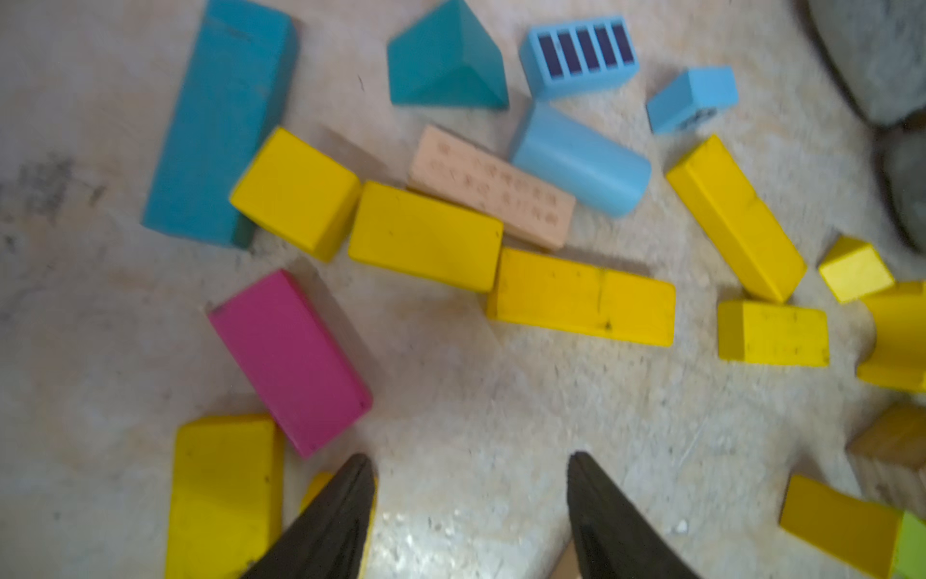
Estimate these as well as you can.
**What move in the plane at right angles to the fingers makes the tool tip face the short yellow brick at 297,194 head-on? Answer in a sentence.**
Shift it 5.8 cm left and 6.4 cm up.

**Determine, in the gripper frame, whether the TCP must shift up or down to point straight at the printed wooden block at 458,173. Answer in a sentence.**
Move up.

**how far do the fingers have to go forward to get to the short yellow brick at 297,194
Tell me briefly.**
Roughly 4.9 cm.

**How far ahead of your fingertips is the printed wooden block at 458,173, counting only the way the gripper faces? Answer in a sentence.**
It's 8.3 cm.

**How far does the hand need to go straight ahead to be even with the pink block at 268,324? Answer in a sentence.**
That'd be 3.5 cm.

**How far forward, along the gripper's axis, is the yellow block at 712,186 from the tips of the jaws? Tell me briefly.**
Estimated 11.4 cm.

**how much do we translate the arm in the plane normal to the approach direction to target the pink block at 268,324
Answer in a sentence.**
Shift it 7.1 cm left and 2.4 cm up.

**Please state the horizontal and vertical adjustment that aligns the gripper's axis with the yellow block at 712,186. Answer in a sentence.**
You'd move 12.9 cm right and 5.5 cm up.

